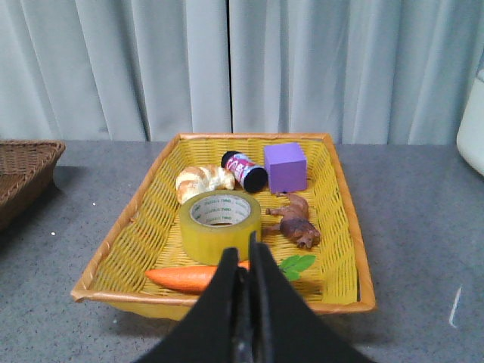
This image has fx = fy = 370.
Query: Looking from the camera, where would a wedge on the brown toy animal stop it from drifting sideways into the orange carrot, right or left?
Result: Left
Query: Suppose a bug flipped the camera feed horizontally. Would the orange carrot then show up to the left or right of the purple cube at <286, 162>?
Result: Right
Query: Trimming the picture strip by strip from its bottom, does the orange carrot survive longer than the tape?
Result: No
